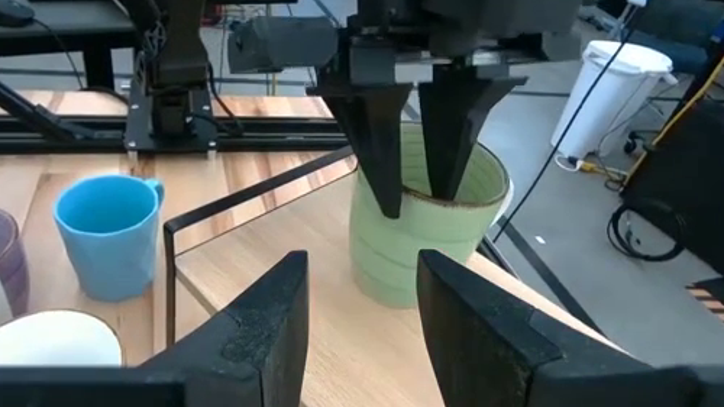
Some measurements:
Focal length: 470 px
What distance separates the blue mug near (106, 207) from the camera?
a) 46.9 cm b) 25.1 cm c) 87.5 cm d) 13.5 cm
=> a
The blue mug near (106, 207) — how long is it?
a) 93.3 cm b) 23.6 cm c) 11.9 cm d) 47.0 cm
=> c
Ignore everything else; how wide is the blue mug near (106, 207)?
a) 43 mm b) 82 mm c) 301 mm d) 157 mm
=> b
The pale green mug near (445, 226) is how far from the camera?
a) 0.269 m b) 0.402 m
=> a
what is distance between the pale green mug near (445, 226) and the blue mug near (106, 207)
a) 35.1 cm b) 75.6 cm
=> a
